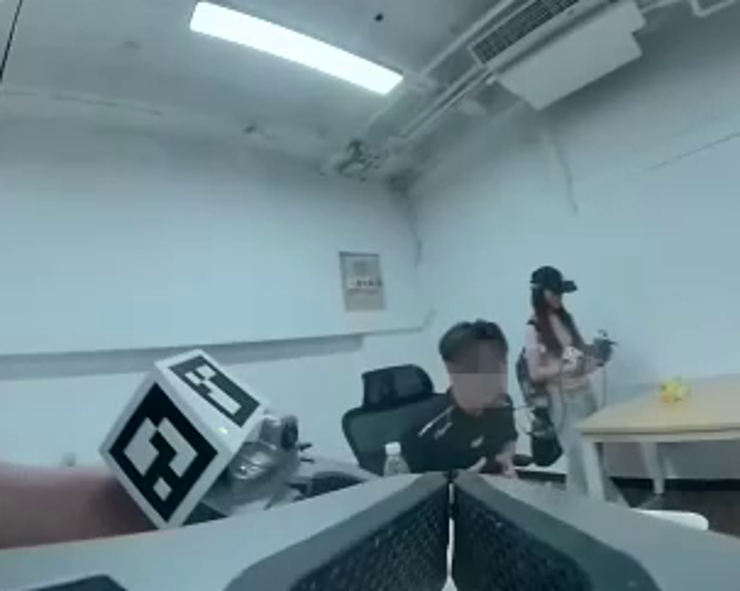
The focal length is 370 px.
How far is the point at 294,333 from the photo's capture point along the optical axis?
3.05 metres

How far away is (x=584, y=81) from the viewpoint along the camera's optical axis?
205.4 centimetres

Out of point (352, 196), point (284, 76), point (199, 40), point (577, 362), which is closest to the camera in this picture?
point (577, 362)

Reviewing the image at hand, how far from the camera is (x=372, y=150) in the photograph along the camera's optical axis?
3168mm

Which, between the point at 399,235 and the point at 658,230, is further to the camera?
the point at 399,235

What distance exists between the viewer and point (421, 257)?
380.1cm

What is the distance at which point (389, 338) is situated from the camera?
3.53 metres

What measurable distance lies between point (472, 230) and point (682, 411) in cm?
231.8

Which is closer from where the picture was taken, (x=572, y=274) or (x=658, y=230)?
(x=658, y=230)

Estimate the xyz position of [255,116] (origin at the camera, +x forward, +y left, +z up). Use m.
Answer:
(2.753, 0.929, 1.380)

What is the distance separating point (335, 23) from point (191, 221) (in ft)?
5.81

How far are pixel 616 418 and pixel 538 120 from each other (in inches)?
91.20

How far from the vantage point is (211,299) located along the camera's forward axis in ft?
9.09

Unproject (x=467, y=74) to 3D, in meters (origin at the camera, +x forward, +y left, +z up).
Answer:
(2.315, -0.635, 1.567)

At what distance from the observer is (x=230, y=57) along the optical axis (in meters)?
2.35

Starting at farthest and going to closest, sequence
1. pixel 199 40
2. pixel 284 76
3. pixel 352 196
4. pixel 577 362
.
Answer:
pixel 352 196, pixel 284 76, pixel 199 40, pixel 577 362

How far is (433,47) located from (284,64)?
1.12 metres

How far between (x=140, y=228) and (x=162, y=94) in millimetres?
961

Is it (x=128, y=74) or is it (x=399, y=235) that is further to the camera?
(x=399, y=235)

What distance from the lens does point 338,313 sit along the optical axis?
10.801ft

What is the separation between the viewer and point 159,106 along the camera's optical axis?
2368 millimetres

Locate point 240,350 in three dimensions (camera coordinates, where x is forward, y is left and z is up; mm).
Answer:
(2827, 991, -413)

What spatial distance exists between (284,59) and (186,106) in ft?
2.53
